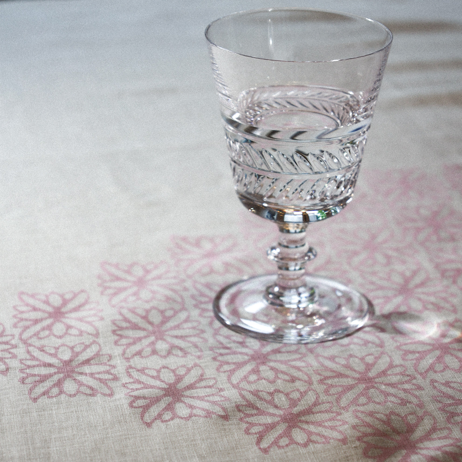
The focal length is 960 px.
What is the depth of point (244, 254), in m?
0.507
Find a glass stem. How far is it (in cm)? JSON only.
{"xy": [290, 270], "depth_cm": 44.4}
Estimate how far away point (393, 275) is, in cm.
48.1
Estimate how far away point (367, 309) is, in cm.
44.9
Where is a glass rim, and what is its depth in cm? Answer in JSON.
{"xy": [300, 9], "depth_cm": 43.4}
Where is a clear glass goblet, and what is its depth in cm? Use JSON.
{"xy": [295, 154], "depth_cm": 39.4}
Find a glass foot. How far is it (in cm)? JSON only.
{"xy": [292, 321], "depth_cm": 43.5}
